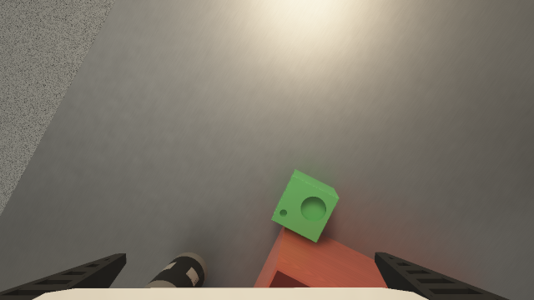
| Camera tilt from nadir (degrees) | 8 degrees |
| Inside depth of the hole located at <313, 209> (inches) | 0.4 inches |
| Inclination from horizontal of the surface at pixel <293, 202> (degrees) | 0 degrees |
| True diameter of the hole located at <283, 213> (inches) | 0.3 inches |
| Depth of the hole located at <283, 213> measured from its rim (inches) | 0.2 inches |
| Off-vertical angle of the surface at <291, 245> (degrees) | 0 degrees |
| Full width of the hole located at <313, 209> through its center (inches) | 1.2 inches |
